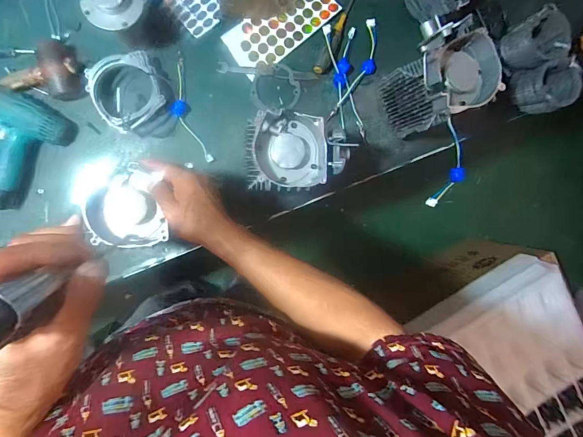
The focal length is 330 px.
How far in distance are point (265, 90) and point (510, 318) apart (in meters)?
0.907

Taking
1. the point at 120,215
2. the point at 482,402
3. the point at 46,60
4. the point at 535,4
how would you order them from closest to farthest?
the point at 482,402 < the point at 120,215 < the point at 46,60 < the point at 535,4

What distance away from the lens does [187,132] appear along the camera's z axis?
64.5cm

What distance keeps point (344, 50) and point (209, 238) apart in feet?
1.652

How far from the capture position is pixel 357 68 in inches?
26.91

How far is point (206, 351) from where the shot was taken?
1.033 feet

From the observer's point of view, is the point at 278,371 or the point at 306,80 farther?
the point at 306,80

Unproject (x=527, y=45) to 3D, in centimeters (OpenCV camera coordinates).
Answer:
(50.5, -37.6, 71.0)

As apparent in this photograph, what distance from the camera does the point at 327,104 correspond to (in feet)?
2.220

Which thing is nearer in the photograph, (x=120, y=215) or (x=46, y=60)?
(x=120, y=215)

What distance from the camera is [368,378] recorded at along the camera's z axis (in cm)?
29.4

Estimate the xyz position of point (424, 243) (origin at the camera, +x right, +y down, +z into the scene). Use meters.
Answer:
(0.618, 0.108, 1.585)

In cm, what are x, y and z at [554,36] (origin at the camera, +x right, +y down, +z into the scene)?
(53.4, -37.3, 67.6)

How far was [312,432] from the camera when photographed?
0.666 ft

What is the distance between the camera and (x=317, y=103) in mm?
678

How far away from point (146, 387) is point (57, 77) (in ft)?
1.906

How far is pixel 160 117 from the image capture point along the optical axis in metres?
0.628

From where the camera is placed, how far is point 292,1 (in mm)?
658

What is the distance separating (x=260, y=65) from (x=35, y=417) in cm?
62.8

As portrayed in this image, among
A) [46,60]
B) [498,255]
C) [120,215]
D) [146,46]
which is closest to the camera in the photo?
[120,215]

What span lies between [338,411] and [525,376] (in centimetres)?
104.4

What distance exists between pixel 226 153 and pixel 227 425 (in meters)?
0.531

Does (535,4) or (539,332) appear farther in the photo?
(539,332)
